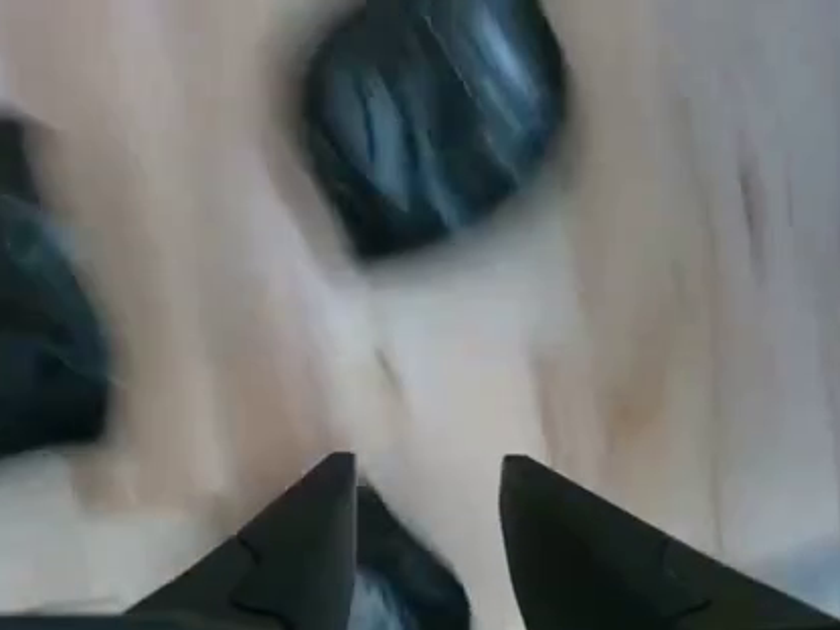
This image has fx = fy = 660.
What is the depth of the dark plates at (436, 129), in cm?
19.8
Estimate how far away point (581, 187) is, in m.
0.231
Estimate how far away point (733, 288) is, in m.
0.251
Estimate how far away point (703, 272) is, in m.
0.247
